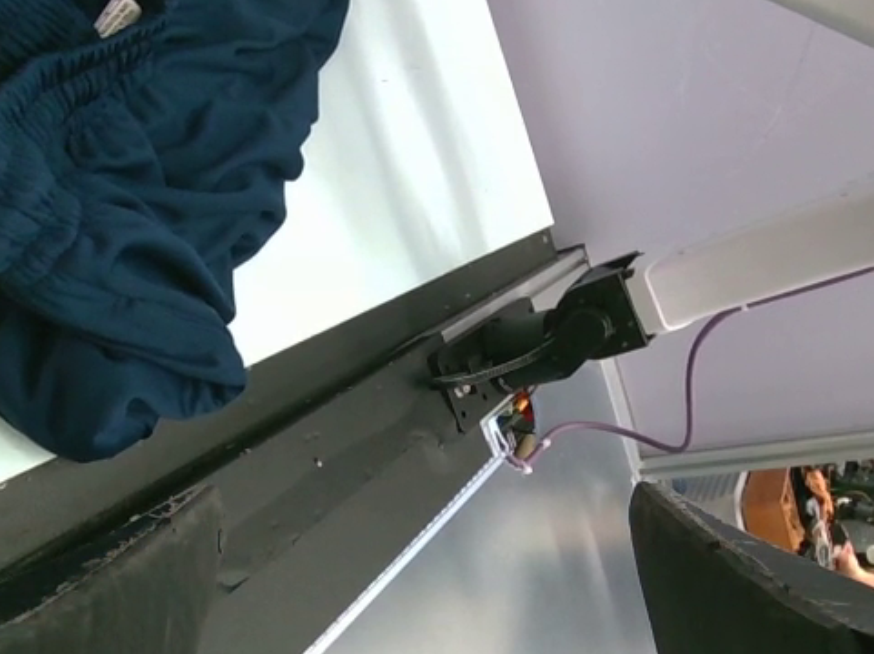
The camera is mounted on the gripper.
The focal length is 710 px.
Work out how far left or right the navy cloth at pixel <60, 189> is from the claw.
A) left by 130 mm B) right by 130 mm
A
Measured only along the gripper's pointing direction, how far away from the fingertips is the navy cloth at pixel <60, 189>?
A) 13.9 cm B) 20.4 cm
A
